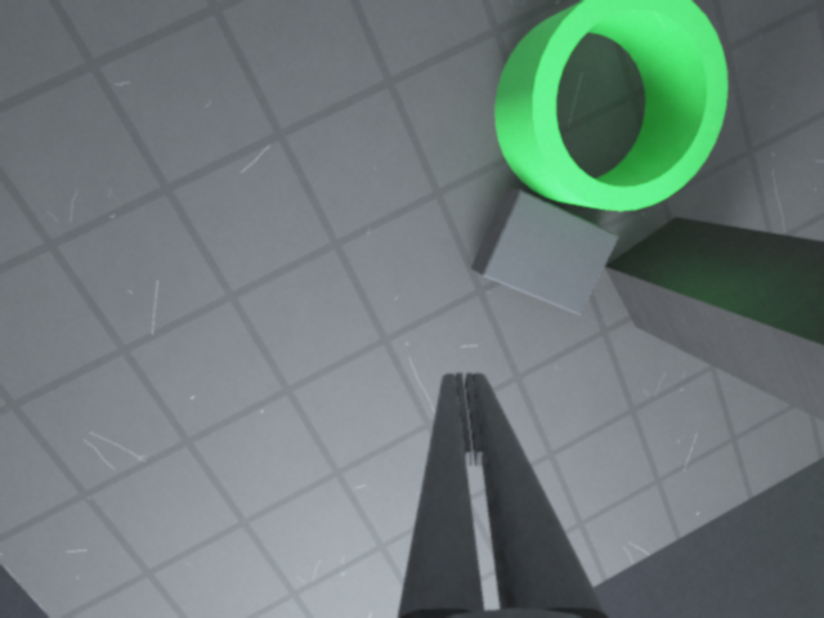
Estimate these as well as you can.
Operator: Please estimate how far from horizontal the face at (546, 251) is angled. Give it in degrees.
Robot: 0
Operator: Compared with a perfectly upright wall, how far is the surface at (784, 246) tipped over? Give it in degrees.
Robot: 0
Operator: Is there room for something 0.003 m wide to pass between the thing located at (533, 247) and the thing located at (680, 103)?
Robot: Yep
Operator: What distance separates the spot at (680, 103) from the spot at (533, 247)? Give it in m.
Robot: 0.100
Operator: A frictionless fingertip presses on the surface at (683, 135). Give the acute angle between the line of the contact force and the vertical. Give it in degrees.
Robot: 90
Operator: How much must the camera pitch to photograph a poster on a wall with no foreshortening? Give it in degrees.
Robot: 71
